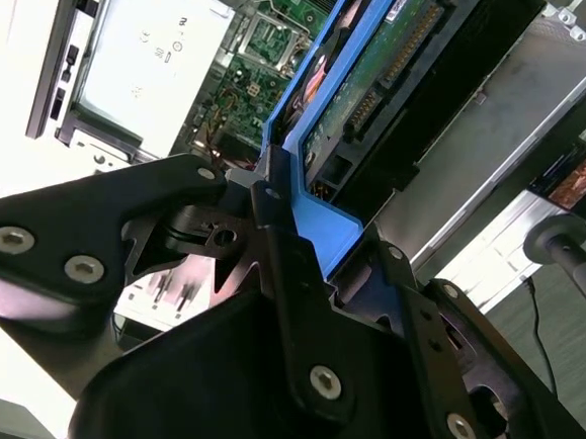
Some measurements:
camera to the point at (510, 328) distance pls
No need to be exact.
roughly 1908 millimeters
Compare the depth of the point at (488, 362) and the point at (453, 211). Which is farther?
the point at (453, 211)
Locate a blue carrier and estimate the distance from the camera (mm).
(316, 222), 129 millimeters
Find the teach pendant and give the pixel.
I can't find the teach pendant in this picture.
